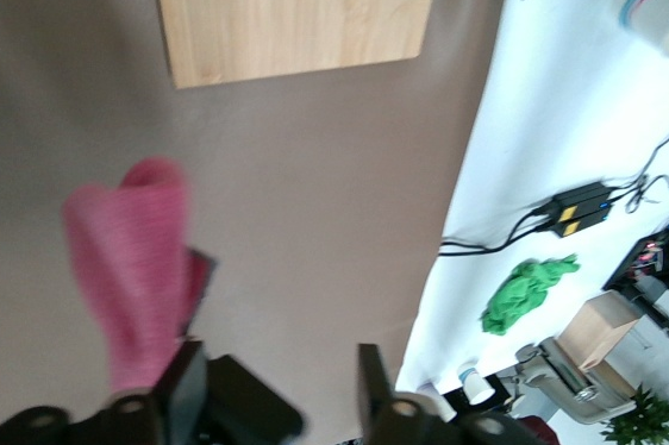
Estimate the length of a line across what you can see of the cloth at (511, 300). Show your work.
Physical span ≈ 21.0 cm
Edges: (483, 327), (556, 259)
Apparent span = √((556 - 483)² + (327 - 259)²) = 100 px
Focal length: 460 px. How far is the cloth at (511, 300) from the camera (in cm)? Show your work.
Distance = focal length · physical span / apparent span = 460 · 21.0 / 100 = 96.6 cm
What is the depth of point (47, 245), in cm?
44.8
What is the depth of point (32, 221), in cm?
42.5
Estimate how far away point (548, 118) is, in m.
0.628
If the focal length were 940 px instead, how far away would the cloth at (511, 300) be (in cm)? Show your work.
Distance = focal length · physical span / apparent span = 940 · 21.0 / 100 = 197.4 cm
